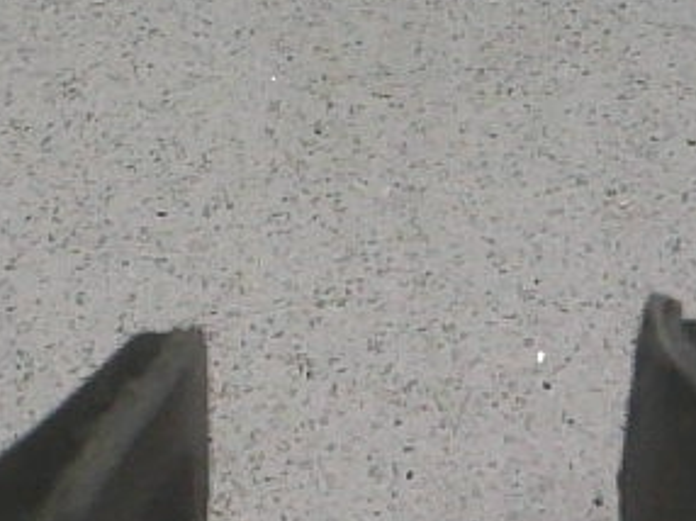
> What's the distance to the spot at pixel (137, 91) from the camera position?
39.5 cm
> Distance of the spot at pixel (161, 13) from the lens?
41.3 cm
> Range to the spot at pixel (164, 410)?
10.3 cm
> From the camera's point of view, is the spot at pixel (135, 327) more than 80 cm away? Return a boolean.
False
